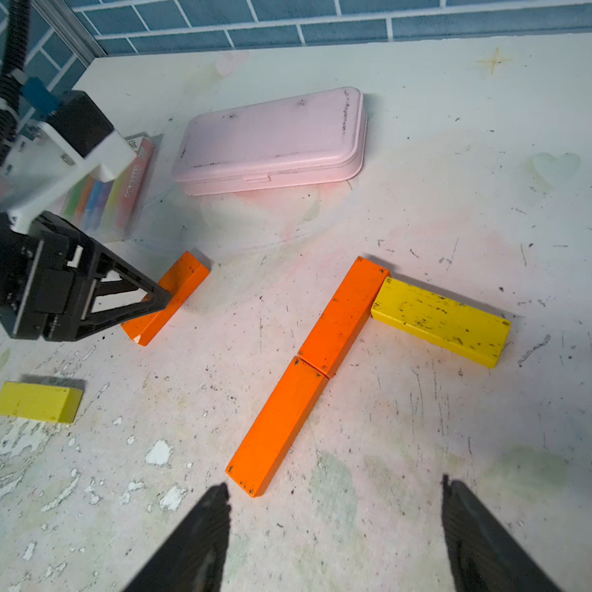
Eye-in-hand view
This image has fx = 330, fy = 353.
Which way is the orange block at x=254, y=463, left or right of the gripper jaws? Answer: left
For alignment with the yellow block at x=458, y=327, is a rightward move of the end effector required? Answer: Yes.
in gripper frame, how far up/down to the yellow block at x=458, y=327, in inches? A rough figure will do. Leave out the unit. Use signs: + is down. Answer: 1
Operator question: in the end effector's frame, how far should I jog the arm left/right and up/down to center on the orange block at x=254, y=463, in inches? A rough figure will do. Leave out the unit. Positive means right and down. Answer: [-2, 4]
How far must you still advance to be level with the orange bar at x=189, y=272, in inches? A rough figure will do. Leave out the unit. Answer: 9
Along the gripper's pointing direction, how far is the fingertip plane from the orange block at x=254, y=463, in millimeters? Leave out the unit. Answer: 98
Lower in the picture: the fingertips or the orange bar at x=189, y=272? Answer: The fingertips.
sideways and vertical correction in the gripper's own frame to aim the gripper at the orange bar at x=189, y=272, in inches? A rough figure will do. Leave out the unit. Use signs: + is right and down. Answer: [-5, 1]
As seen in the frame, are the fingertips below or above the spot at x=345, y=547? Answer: Above.
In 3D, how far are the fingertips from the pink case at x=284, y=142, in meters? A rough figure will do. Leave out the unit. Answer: 0.30
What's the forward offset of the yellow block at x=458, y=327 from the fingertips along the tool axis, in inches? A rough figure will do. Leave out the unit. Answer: 5
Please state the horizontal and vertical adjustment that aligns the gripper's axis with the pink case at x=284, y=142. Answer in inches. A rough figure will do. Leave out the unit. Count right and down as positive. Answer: [-2, -3]
